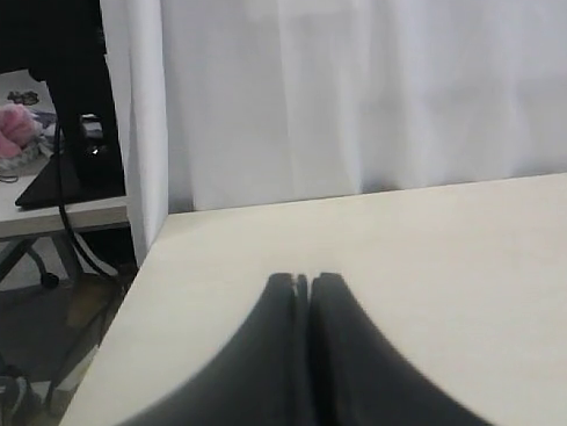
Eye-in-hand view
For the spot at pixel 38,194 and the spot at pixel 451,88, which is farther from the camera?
The spot at pixel 38,194.
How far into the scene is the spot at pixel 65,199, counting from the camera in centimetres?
79.1 centimetres.
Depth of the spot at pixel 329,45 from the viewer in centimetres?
60.6 centimetres.
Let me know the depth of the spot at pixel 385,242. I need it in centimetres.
57.6 centimetres.
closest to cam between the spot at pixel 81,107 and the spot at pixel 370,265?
The spot at pixel 370,265.
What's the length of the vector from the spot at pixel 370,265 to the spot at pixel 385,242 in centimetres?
4.6 centimetres.
